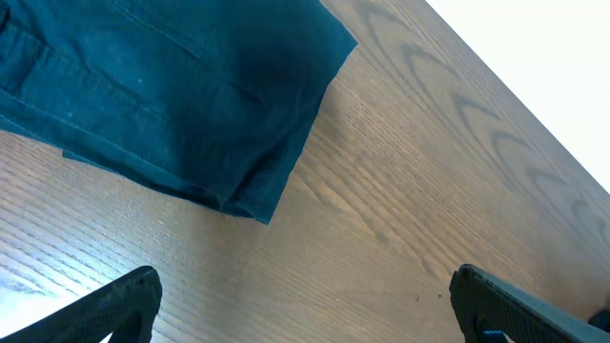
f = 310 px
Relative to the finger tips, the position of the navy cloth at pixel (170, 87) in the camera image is higher.
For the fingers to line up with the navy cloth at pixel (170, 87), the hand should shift 11.2 centimeters to the left.
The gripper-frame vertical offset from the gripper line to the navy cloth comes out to 2.4 centimeters up.
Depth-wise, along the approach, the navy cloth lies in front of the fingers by 18.4 centimeters.
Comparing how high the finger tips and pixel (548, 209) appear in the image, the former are lower.
